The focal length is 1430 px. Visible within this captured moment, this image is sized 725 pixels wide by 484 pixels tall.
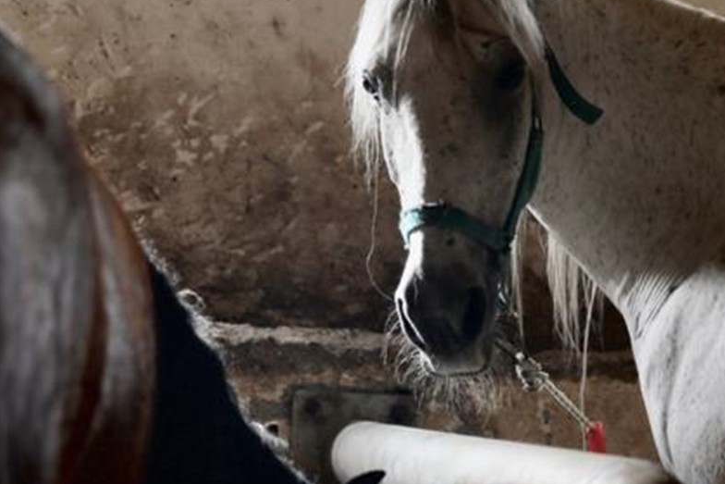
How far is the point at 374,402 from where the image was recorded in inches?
122

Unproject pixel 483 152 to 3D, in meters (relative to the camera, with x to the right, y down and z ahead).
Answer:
(0.19, -0.14, 2.32)

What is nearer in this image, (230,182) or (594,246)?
(594,246)

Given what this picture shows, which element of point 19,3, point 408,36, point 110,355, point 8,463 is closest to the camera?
point 8,463

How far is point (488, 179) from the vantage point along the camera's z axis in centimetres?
233

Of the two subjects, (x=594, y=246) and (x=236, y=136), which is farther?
(x=236, y=136)

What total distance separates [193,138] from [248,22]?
287 mm

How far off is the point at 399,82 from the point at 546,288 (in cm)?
117

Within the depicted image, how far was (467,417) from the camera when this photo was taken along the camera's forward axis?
3.13 metres

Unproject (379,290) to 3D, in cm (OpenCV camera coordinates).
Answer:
(4, 11, 323)

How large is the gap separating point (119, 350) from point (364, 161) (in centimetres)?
230

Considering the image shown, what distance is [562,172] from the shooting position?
2.46 meters

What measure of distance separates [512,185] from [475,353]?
0.28 m

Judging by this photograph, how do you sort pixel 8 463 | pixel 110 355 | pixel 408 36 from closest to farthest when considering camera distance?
1. pixel 8 463
2. pixel 110 355
3. pixel 408 36

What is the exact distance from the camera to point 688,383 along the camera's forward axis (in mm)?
2222

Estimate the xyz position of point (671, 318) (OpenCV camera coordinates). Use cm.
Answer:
(50, 12, 231)

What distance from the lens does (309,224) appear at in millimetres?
3284

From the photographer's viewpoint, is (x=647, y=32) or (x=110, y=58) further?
(x=110, y=58)

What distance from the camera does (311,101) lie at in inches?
130

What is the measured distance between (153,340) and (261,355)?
1884 mm

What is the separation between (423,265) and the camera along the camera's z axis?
2293 millimetres

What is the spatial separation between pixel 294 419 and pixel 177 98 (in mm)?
774

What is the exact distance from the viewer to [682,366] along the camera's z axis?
225 cm
